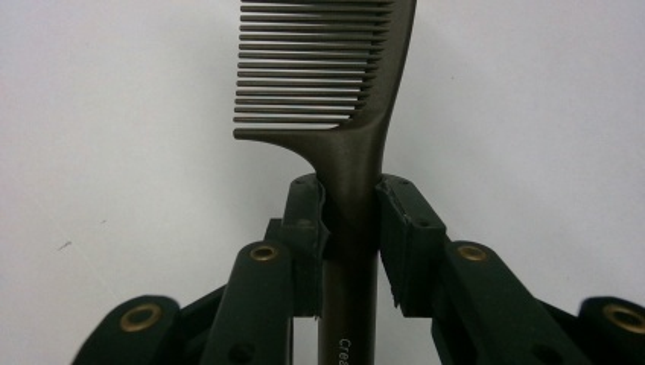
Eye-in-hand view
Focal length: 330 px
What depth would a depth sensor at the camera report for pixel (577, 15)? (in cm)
roughly 20.3 cm
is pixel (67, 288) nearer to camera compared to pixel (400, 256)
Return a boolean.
false
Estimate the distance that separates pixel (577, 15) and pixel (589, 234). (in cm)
roughly 13.6 cm
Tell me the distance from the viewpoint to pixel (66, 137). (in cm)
roughly 16.4 cm
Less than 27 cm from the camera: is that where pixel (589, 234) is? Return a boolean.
true
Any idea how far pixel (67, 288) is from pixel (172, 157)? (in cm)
roughly 7.4 cm
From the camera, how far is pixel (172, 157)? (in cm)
roughly 16.6 cm
